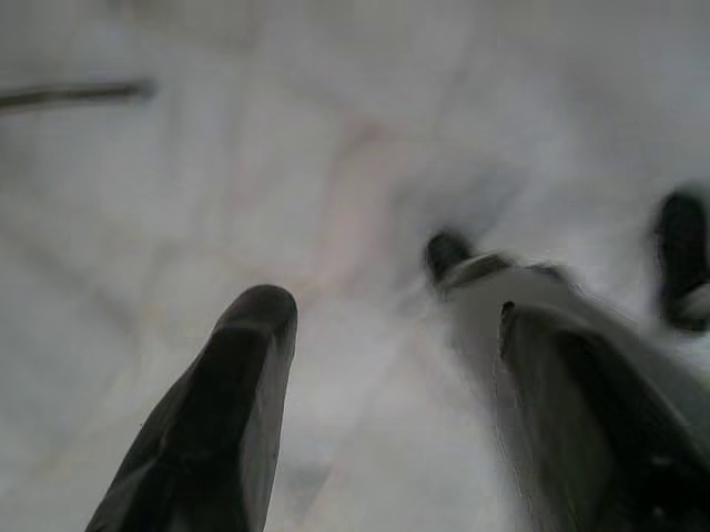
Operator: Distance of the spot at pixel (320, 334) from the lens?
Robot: ~68.2 cm
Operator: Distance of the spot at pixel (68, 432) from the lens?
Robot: ~85.3 cm
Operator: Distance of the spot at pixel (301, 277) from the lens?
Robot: ~66.8 cm
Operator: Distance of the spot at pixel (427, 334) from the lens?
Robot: ~66.8 cm
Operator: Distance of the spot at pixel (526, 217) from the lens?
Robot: ~62.8 cm
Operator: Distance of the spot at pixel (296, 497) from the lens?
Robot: ~74.3 cm
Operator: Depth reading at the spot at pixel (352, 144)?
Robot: ~62.9 cm
